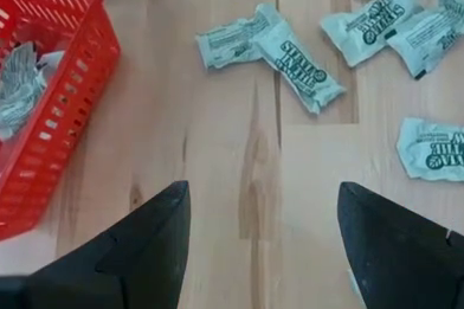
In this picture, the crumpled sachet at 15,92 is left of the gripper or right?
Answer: left
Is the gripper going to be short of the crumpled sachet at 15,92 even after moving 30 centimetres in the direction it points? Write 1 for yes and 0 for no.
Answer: 0
